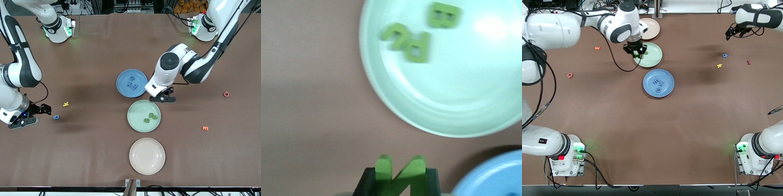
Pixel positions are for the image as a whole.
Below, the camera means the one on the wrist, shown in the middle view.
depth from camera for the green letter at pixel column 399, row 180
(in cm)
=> 15.0
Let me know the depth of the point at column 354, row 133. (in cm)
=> 29.6
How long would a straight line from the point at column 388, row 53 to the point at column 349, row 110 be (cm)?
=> 7.8
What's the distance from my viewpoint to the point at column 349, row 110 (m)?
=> 0.292
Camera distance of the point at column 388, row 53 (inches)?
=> 10.6
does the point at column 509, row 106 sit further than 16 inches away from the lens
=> No
